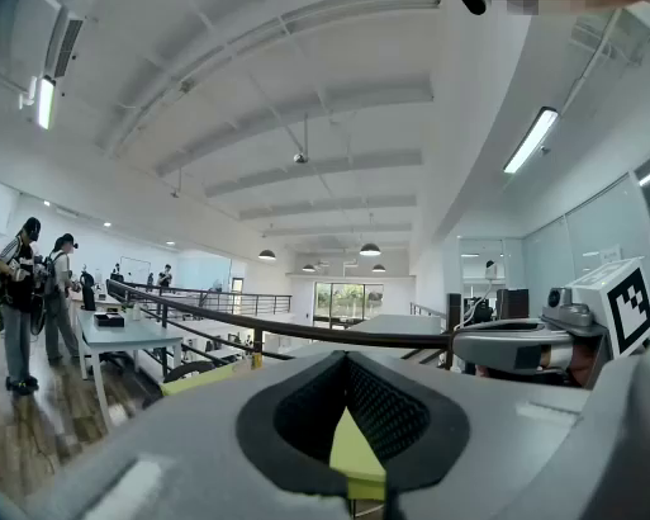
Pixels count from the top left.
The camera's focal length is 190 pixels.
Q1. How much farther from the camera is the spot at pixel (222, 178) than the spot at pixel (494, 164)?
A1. ~3.37 metres

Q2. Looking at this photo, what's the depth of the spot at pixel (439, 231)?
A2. ~2.57 metres

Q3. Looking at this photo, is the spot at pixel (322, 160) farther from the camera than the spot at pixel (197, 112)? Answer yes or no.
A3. yes

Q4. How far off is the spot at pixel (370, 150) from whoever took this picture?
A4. ~3.20 metres

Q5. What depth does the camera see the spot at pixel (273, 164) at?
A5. ~3.85 metres

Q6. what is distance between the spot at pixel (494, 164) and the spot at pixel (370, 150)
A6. ~2.59 metres

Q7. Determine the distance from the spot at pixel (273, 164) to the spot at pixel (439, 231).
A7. ~3.53 metres

